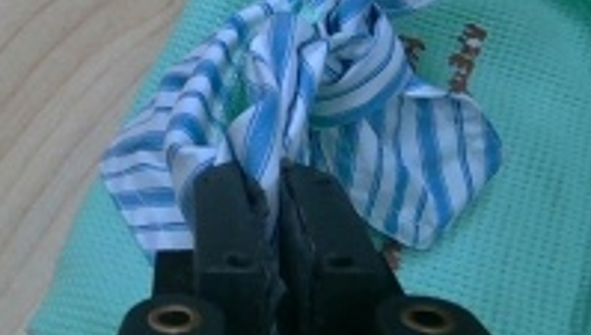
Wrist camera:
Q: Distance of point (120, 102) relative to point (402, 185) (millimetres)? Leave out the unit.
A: 87
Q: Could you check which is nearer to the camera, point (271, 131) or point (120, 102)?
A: point (271, 131)
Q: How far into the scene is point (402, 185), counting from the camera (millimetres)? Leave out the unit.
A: 173
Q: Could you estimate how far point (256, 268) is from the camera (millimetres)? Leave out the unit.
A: 77
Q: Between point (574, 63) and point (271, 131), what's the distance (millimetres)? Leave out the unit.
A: 152
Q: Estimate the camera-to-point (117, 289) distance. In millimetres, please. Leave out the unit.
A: 157
